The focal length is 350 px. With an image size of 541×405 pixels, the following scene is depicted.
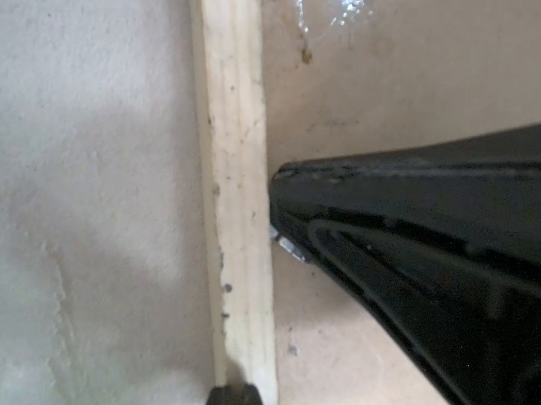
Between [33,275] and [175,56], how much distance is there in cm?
6.5

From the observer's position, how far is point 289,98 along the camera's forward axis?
10.2 cm

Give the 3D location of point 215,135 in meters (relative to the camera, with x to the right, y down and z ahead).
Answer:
(-0.014, -0.015, 0.082)

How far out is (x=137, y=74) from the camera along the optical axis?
8.7 centimetres

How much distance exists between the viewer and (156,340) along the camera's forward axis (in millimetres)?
97

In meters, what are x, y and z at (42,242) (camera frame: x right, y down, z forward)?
(-0.059, 0.010, 0.084)

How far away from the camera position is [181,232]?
95mm

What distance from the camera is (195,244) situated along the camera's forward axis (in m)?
0.097

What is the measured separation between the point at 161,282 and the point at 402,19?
4.02 inches

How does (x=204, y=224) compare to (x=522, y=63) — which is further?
(x=522, y=63)

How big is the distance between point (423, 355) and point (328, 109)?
65 millimetres

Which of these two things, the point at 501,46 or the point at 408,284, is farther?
the point at 501,46

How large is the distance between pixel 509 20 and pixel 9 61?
0.486 ft

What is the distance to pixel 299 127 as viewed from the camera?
0.341 ft

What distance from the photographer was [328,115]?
10.6 cm

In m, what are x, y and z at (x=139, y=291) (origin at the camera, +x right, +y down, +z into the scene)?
(-0.037, 0.023, 0.094)

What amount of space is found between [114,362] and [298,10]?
0.106 m

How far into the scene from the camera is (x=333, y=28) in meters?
0.103

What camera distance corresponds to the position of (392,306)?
81mm

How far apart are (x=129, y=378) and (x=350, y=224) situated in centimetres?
7.4

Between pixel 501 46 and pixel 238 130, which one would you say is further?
pixel 501 46
